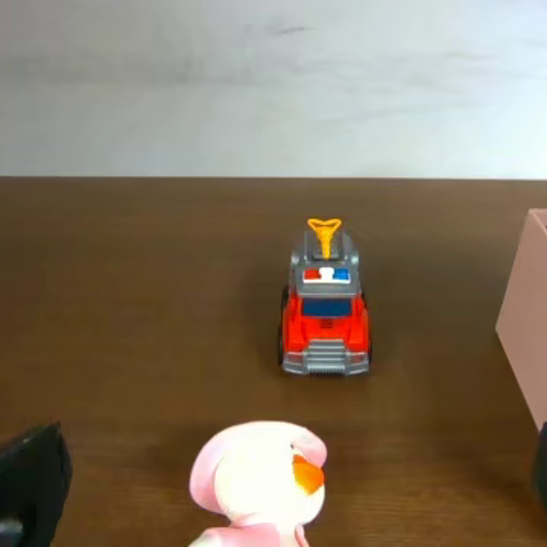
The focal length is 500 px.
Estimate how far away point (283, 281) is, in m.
0.44
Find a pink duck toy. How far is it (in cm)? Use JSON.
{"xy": [259, 476], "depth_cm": 22.9}
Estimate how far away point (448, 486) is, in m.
0.27
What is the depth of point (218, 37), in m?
0.54
